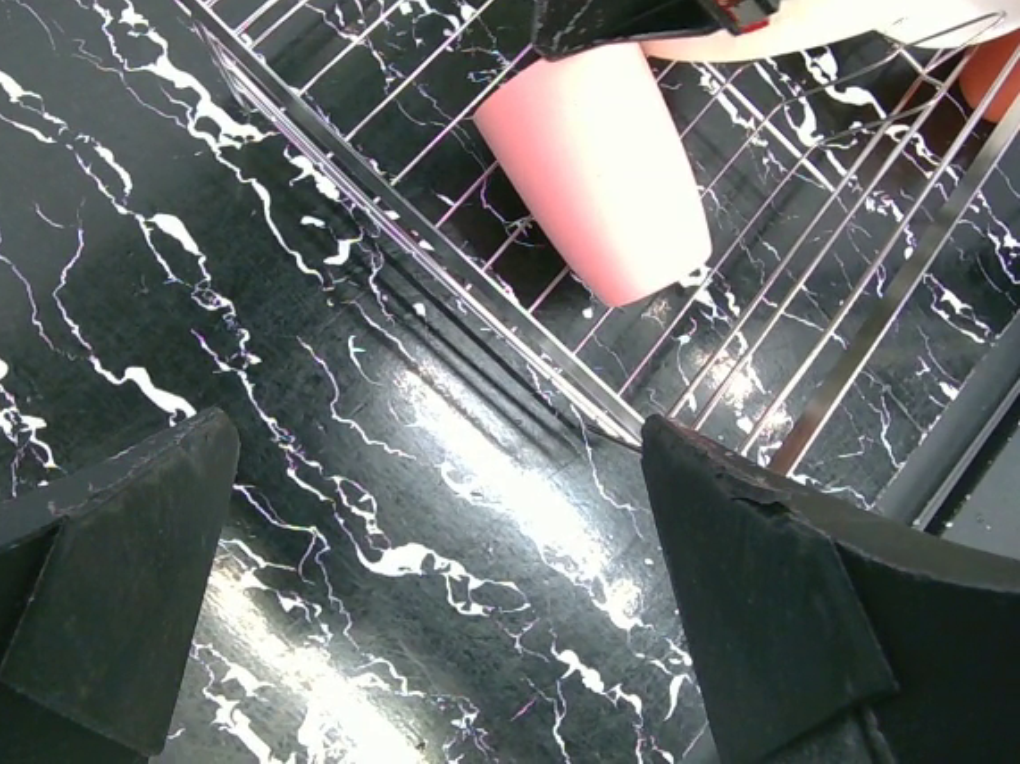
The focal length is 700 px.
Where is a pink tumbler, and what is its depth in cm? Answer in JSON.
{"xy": [577, 129], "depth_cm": 28.1}
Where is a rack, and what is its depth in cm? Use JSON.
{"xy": [359, 24], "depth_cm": 36.3}
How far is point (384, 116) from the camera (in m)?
0.359
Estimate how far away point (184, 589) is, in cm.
12.1
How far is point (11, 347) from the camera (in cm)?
30.5
